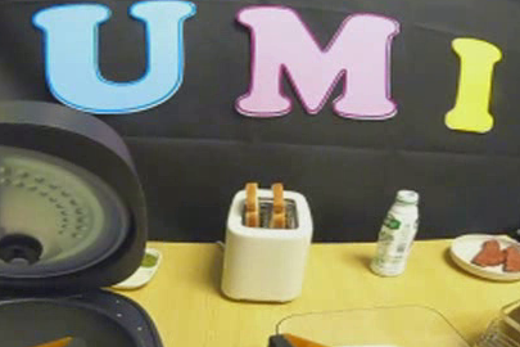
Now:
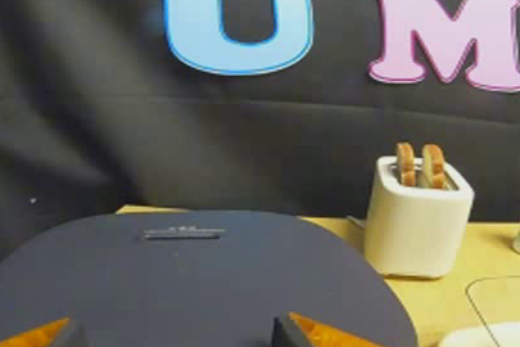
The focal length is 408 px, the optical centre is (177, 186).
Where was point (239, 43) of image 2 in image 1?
[112, 82]
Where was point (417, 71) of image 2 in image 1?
[284, 104]
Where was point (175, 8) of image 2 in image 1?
[54, 49]
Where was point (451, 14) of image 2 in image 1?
[322, 46]
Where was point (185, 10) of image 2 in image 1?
[63, 51]
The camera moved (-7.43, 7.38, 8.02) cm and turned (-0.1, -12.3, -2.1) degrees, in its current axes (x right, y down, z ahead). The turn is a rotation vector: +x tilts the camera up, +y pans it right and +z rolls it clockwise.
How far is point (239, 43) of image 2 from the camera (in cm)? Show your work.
Same point in image 1: (112, 82)
Lens distortion: too large to triangulate
Depth ~ 77.6 cm
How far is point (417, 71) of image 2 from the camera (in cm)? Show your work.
Same point in image 1: (284, 104)
Lens distortion: too large to triangulate
Depth ~ 69.9 cm
